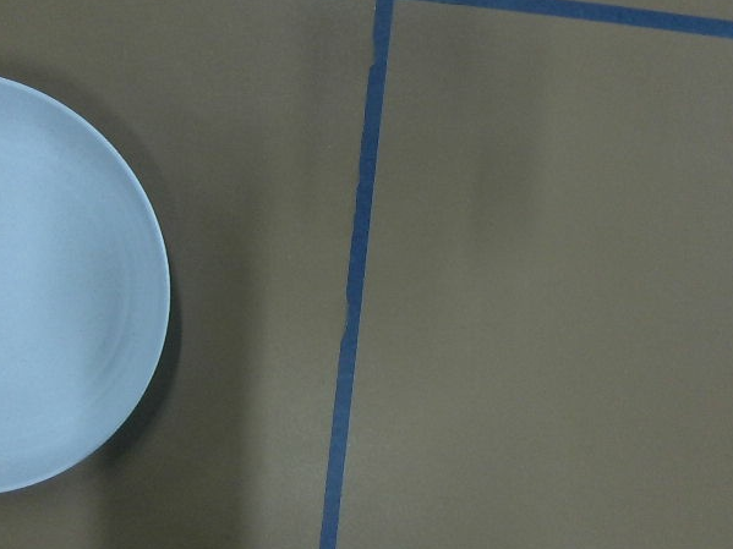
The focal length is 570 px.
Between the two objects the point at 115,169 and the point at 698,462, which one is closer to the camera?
the point at 115,169

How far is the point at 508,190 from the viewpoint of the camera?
337 mm

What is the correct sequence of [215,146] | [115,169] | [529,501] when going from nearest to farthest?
[115,169] < [215,146] < [529,501]

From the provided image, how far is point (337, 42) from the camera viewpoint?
1.071ft

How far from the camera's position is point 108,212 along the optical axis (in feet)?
1.042

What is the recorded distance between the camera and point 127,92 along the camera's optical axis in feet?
1.058

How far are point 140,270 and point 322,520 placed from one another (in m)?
0.184

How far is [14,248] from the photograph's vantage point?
32.1cm

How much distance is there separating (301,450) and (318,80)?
219mm

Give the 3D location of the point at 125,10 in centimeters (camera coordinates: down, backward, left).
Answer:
(-15.0, -32.0, 13.7)

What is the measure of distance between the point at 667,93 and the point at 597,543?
27.8 centimetres

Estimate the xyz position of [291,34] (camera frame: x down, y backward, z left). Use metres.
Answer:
(-0.138, -0.325, 0.043)

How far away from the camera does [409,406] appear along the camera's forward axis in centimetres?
34.1

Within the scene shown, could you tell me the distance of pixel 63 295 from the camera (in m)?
0.325

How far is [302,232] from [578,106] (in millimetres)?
179

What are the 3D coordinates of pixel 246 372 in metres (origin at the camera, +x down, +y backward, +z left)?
(0.058, -0.336, 0.071)

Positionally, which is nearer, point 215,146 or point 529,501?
point 215,146

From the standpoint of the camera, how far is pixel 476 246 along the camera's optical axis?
1.108 ft

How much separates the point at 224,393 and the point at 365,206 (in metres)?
0.139

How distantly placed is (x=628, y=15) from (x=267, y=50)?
0.212m

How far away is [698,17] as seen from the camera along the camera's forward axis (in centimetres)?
33.6

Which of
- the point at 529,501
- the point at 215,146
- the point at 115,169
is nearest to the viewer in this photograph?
the point at 115,169

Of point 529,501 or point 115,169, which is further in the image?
point 529,501
